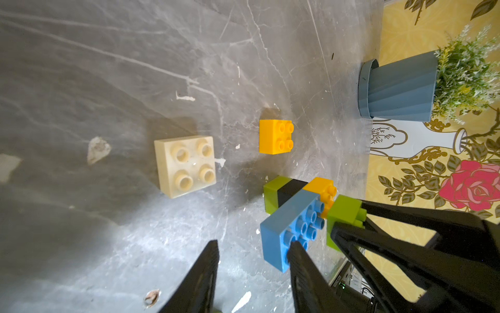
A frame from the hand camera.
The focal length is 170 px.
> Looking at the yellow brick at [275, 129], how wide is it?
~1.3 in
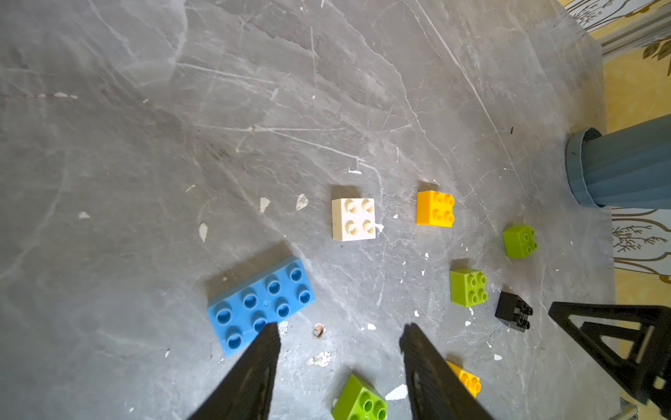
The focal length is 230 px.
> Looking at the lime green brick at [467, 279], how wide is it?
~1.4 in
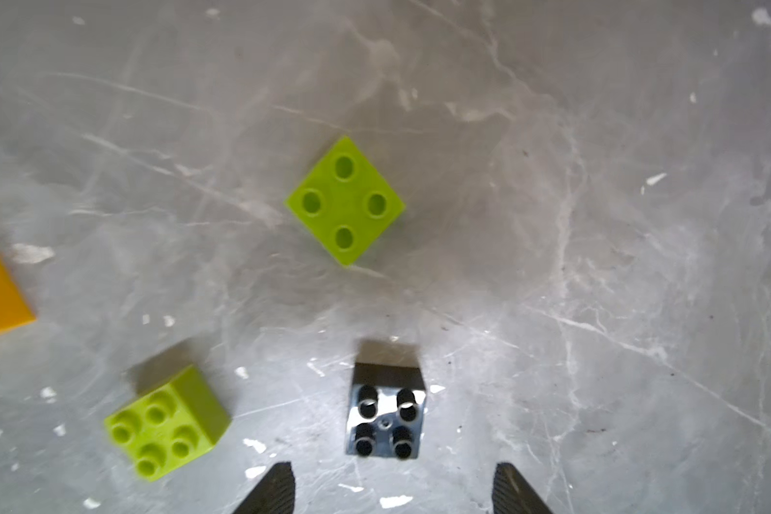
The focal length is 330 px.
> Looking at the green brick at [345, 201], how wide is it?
~1.3 in
